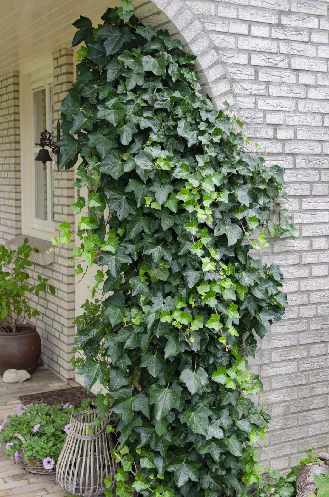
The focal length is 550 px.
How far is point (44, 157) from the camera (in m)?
5.297
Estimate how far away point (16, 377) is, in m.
5.023
